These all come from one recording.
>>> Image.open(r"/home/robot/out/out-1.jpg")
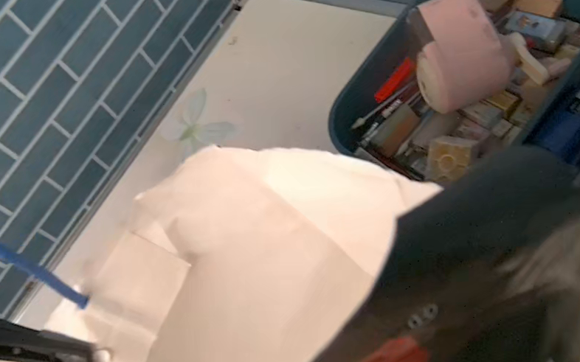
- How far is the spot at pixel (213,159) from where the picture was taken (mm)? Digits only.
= 230
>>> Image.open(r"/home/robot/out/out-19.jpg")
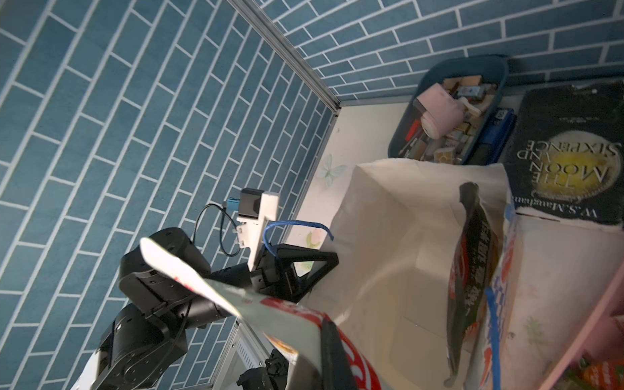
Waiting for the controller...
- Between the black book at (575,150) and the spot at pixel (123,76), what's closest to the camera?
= black book at (575,150)
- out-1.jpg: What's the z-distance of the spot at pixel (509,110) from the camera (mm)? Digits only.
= 449
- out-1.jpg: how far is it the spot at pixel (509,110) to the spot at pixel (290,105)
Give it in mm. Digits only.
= 251
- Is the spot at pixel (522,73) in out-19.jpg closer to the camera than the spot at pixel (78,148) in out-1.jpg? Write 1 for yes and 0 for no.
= 1
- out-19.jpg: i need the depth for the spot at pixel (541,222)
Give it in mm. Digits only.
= 355
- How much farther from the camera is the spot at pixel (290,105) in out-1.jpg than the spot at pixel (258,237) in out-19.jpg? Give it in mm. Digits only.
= 348
